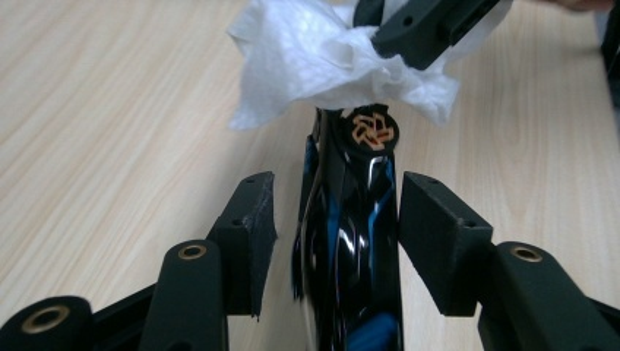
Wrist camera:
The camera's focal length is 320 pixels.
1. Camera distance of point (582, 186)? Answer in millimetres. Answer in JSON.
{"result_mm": 192}
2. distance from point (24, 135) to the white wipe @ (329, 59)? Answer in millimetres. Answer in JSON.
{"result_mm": 201}
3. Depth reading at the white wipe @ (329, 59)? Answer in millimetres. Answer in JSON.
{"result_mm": 91}
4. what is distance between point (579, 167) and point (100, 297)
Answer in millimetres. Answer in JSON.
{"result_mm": 281}
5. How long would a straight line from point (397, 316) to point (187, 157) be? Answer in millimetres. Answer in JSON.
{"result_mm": 149}
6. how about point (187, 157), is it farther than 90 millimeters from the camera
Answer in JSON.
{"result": true}
